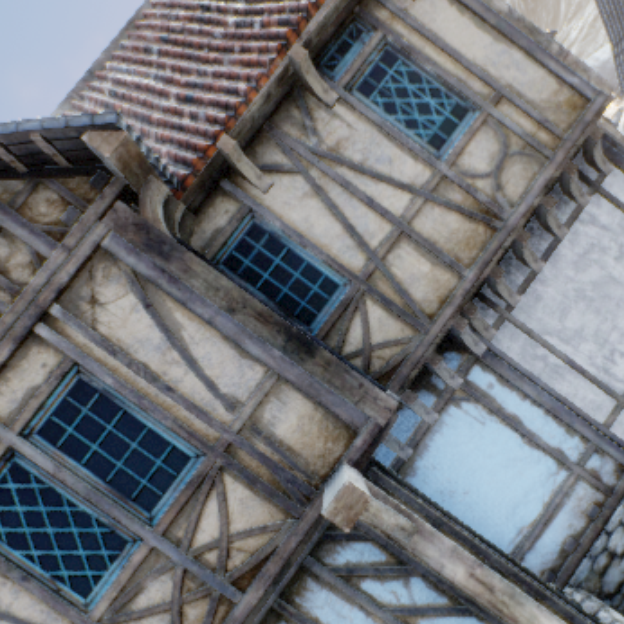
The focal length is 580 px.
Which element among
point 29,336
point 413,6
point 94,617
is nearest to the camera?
point 94,617

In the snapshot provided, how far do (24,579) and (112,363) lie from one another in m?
1.90

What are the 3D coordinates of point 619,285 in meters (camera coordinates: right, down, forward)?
(3.81, -0.31, 6.83)

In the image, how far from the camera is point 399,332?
6239 millimetres

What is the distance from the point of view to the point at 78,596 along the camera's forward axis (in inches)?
188

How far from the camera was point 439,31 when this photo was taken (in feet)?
22.4

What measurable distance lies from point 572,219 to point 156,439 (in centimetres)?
542

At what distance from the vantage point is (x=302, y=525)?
4749 mm

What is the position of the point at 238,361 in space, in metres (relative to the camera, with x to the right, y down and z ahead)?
(-0.61, 0.46, 5.08)

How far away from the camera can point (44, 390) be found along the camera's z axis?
16.6ft

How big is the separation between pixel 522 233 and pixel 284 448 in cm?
372

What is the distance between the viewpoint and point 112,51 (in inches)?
359

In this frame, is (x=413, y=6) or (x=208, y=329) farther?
(x=413, y=6)

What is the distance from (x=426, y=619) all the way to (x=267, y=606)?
4.65 feet

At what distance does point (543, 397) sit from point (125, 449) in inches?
182

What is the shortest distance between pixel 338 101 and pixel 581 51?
2600 inches

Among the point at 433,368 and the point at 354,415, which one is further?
the point at 433,368

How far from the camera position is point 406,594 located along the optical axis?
4833 millimetres

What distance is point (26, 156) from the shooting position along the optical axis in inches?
206

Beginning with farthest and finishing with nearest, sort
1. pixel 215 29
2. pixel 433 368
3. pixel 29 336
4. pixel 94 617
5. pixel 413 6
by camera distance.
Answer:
1. pixel 215 29
2. pixel 413 6
3. pixel 433 368
4. pixel 29 336
5. pixel 94 617

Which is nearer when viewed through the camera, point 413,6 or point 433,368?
point 433,368

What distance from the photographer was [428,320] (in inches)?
245

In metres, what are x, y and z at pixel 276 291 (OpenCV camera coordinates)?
(-0.34, -0.18, 6.37)
